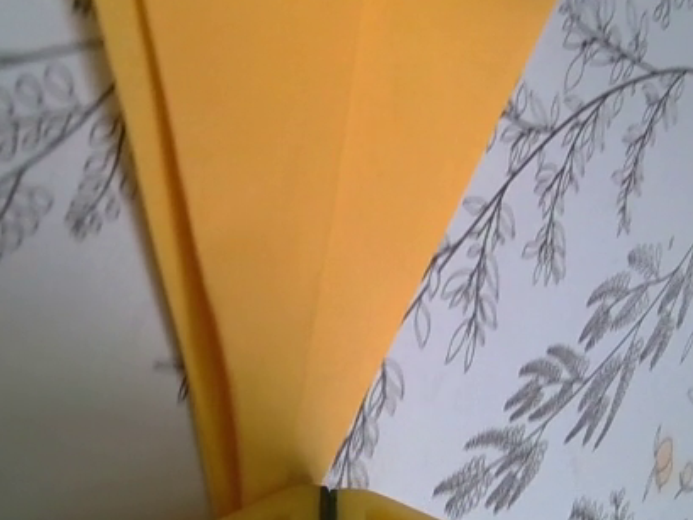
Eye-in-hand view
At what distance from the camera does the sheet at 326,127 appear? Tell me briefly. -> The range from the camera to the sheet at 326,127 is 87 millimeters.
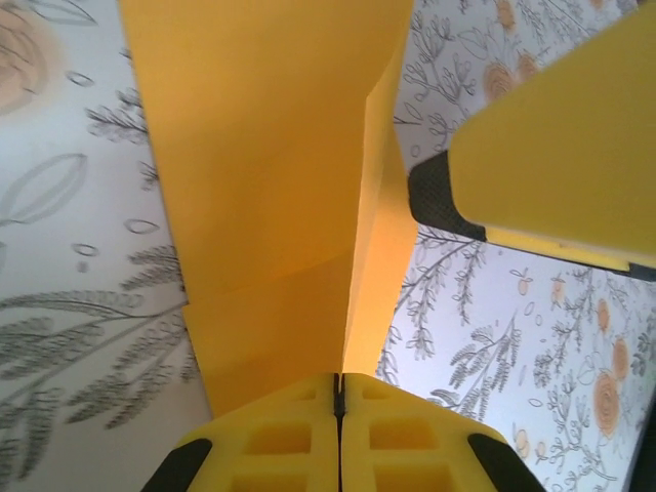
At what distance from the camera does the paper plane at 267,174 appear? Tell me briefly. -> The range from the camera to the paper plane at 267,174 is 118 millimeters.
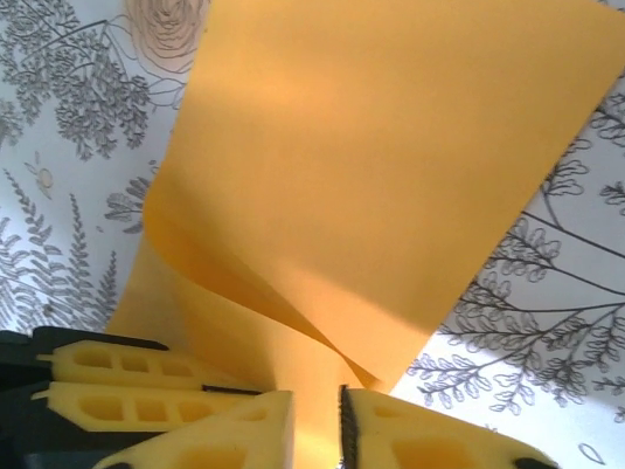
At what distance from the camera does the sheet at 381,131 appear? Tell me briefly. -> The range from the camera to the sheet at 381,131 is 107 millimeters.
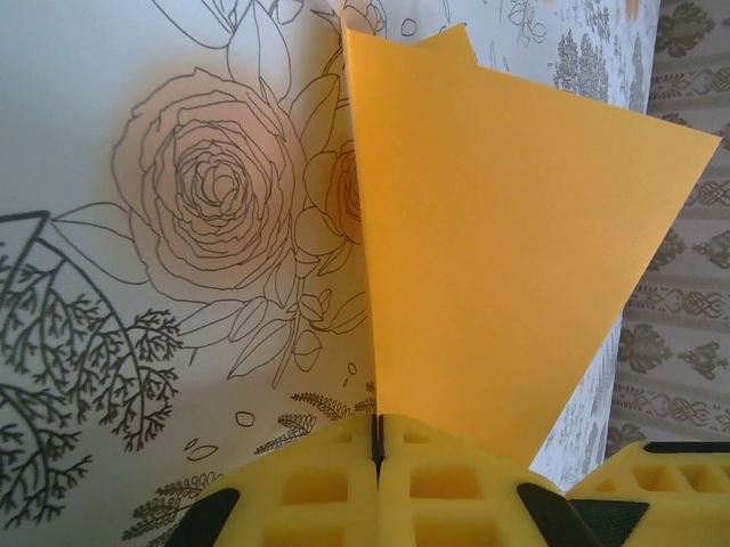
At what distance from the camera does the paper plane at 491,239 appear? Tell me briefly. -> The range from the camera to the paper plane at 491,239 is 109 millimeters.
